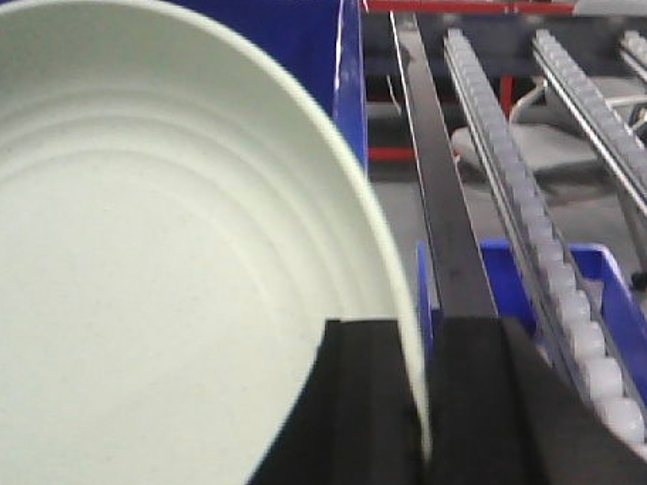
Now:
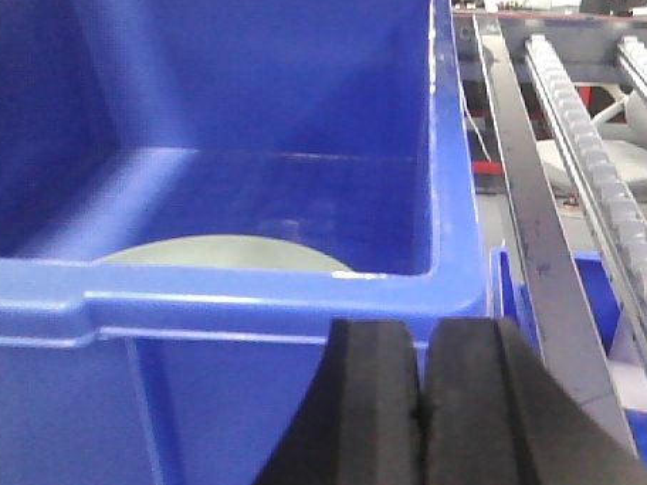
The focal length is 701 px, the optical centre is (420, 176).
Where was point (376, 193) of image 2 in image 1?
hidden
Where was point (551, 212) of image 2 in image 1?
[462, 215]
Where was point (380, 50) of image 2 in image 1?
[293, 59]
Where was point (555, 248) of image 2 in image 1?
[466, 252]
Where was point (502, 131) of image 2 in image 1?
[417, 133]
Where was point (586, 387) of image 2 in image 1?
hidden
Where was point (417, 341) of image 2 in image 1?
hidden
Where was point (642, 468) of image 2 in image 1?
on the gripper
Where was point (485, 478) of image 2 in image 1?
on the gripper
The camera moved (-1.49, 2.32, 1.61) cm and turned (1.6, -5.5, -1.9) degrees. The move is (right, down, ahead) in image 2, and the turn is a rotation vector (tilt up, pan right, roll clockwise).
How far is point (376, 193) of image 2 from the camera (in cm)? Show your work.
Match in image 1: hidden, so can't triangulate
Depth ≈ 62.5 cm
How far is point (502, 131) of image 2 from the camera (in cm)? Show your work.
Match in image 1: (417, 133)
Lens distortion: small
Corrected for the turn = (417, 133) rotated by (-1.6, 5.5, 1.9) degrees = (486, 154)
Shift in y = 154 - 131 = 23 px
Pixels from centre = 154 - 176 = -22 px
Depth = (focal length × move down - pixels from centre × move ahead) / shift = (701 × 2.32 - (-22) × 1.61) / 23 = (1626.32 - (-35.42)) / 23 = 1661.74 / 23 = 72.2 cm
